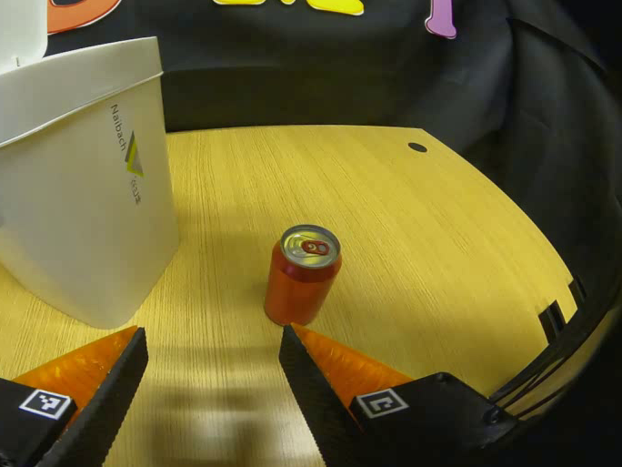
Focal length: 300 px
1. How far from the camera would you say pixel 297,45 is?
19.3 inches
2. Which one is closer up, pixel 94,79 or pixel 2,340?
pixel 94,79
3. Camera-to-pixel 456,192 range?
22.4 inches
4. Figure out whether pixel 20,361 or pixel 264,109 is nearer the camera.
pixel 20,361
